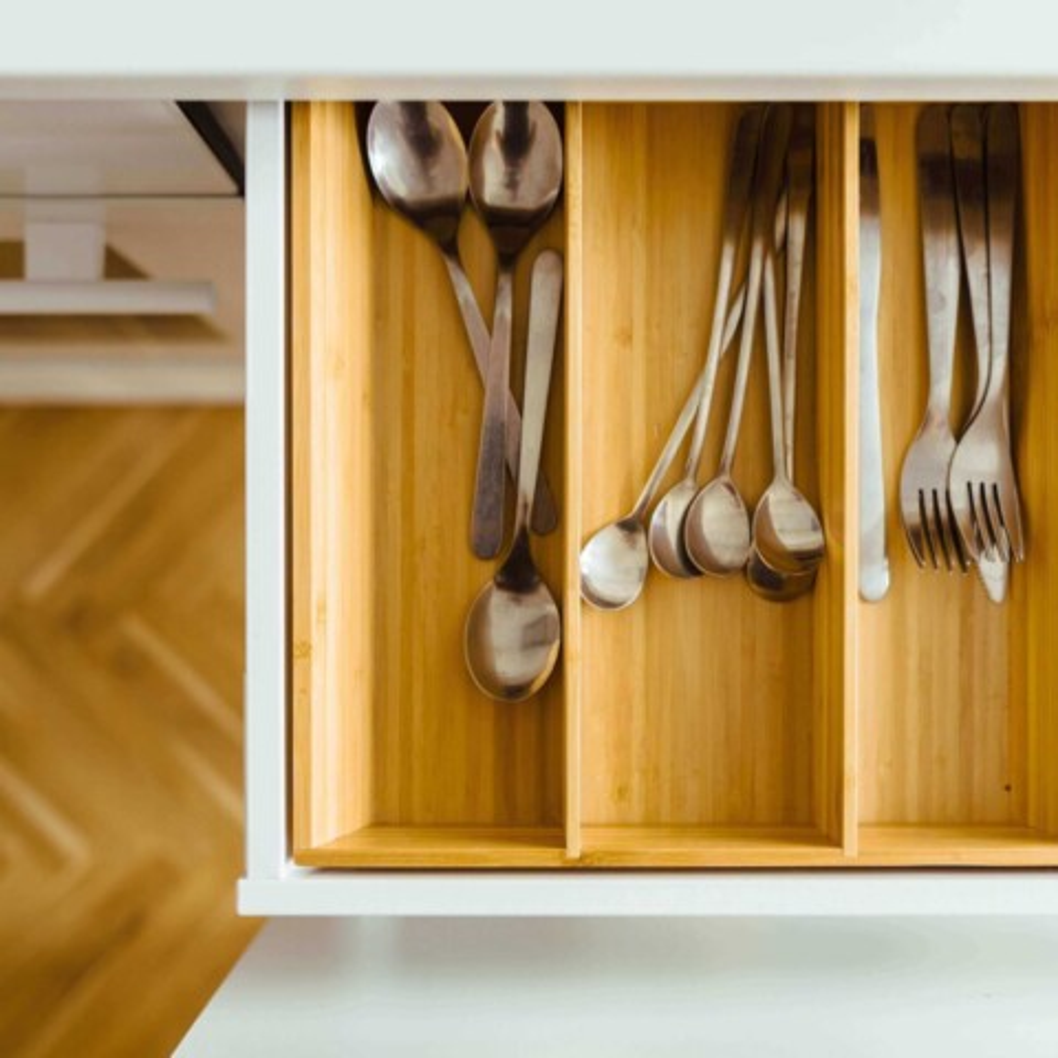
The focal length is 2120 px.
Could you estimate how far the metal utensil at pixel (869, 375) is from the camera? Tell me briefly.
904 mm from the camera.
The silver spoon at pixel (724, 283) — depth? Answer in a sentence.
The depth is 913 mm.
Between pixel (774, 40) and the stainless steel fork at pixel (940, 349), which is nearer the lens? Answer in a sentence.
Pixel (774, 40) is nearer the lens.
What's the z-distance of pixel (285, 373) from the camera? Answer in a sentence.
The depth is 827 mm.
distance from camera to pixel (1028, 162)? Tell me briefly.
About 888 mm from the camera.
Not the pixel distance, the real one: how far is the metal utensil at pixel (869, 375) from the silver spoon at pixel (724, 283)? Answer in a sentence.
It's about 74 mm.
